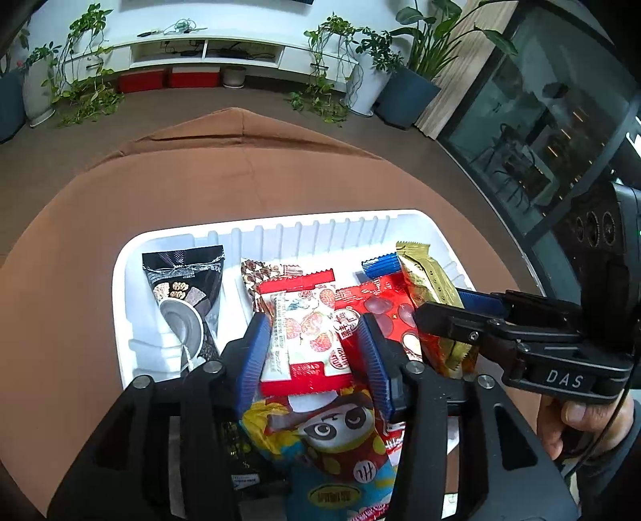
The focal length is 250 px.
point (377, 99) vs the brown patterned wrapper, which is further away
point (377, 99)
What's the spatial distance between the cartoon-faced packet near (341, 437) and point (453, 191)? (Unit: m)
1.99
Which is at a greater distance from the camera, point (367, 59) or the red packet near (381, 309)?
point (367, 59)
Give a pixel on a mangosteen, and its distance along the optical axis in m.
Not found.
